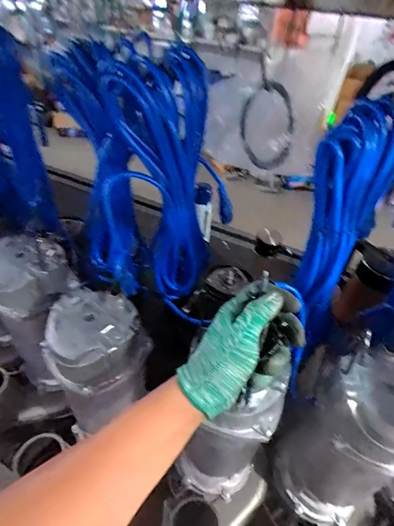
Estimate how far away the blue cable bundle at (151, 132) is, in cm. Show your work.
Edge pixels: (124, 41), (173, 300)
Actual span ≈ 39.8 cm
Apparent span = sqrt((173 - 124)^2 + (300 - 41)^2) = 264 px
Focal length ≈ 320 px
Distance = focal length * actual span / apparent span = 320 * 39.8 / 264 = 48.2 cm
